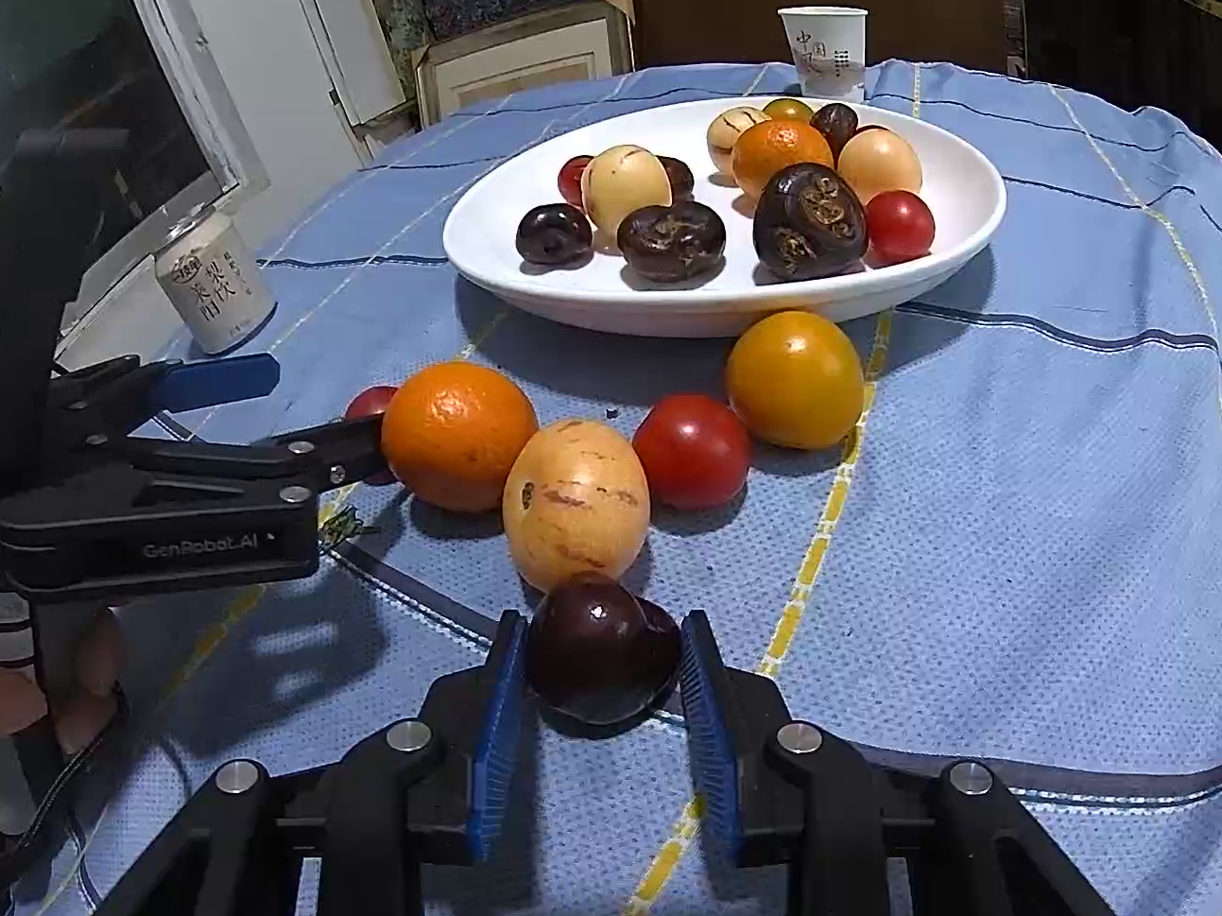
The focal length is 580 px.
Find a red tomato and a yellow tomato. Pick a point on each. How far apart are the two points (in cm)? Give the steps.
Red tomato: at (688, 444), depth: about 14.0 cm
Yellow tomato: at (793, 371), depth: about 14.0 cm
Gap in the image plane: about 3.3 cm
Depth gap = 14.0 - 14.0 = 0.0 cm
Distance = sqrt(gap in the image plane^2 + depth gap^2) = sqrt(3.3^2 + 0.0^2) = 3.3 cm
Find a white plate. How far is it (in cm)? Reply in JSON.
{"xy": [593, 295], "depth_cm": 16.5}
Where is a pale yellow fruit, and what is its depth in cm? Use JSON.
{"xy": [731, 124], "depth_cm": 24.7}
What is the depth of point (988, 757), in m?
0.094
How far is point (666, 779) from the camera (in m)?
0.113
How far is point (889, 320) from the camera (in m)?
0.188
